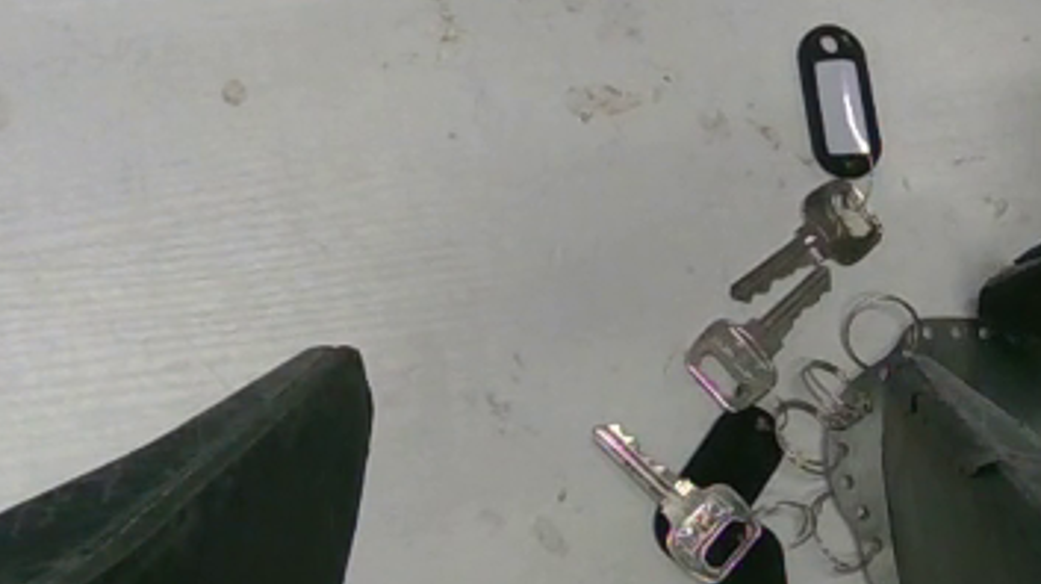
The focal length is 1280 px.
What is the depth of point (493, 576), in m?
0.33
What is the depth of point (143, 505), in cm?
9.5
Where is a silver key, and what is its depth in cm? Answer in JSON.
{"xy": [712, 538], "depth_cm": 34.7}
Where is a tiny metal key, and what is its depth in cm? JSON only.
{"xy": [841, 231], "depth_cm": 38.1}
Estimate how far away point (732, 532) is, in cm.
34.9
